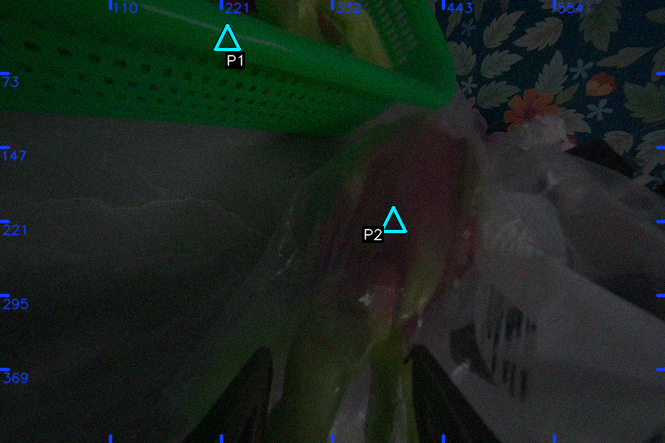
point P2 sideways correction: right by 20 mm
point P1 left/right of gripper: left
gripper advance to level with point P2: 38 mm
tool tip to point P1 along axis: 44 mm
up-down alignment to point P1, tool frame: up by 98 mm
